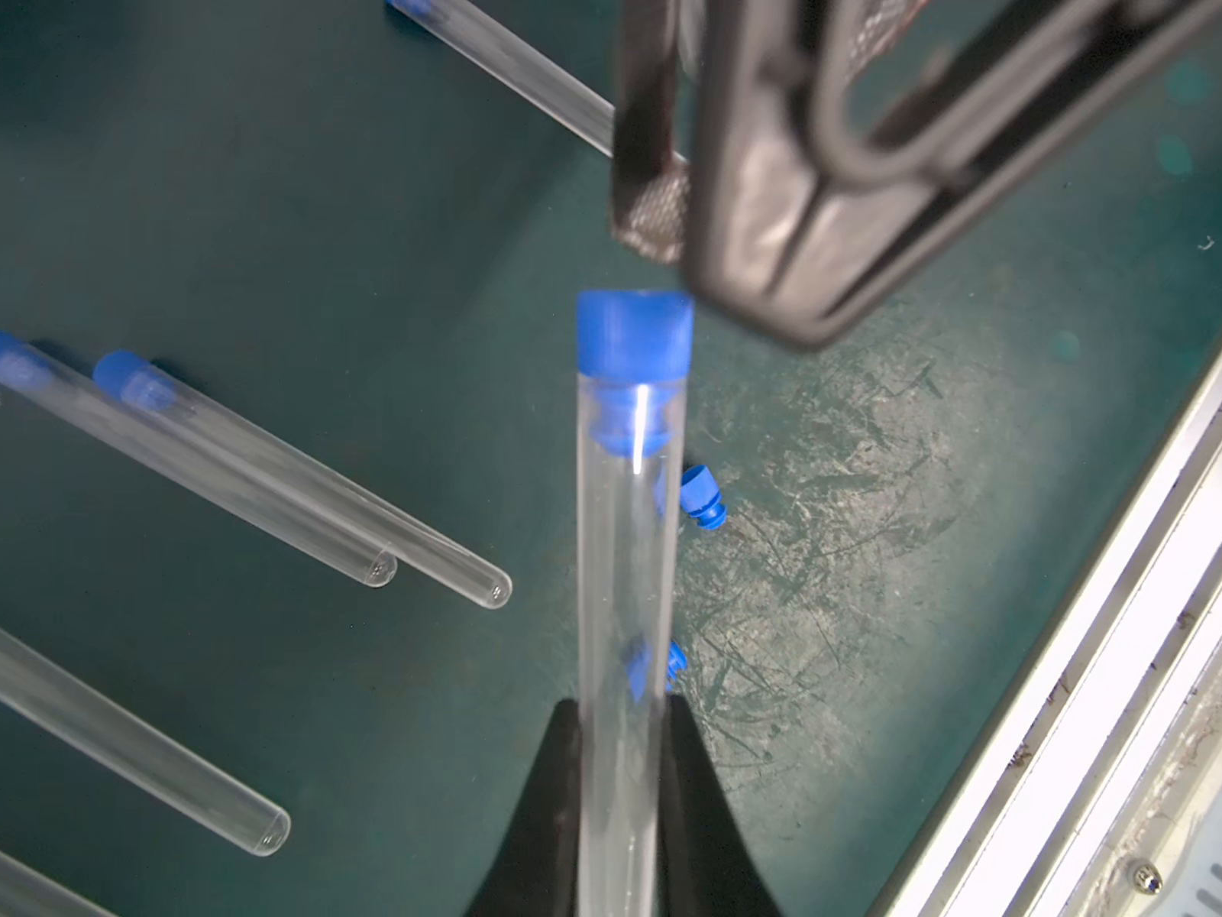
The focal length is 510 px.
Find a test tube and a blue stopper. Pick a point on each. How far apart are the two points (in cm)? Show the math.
Test tube: pixel (155, 756), depth ≈ 18.2 cm
Blue stopper: pixel (705, 507), depth ≈ 18.6 cm
Difference across the image ≈ 21.3 cm
Depth difference = 18.6 - 18.2 = 0.4 cm
Straight-line distance = √(difference across the image² + depth difference²) = √(21.3² + 0.4²) = 21.3 cm
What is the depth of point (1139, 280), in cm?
20.5
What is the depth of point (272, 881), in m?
0.185
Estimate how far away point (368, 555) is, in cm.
18.6
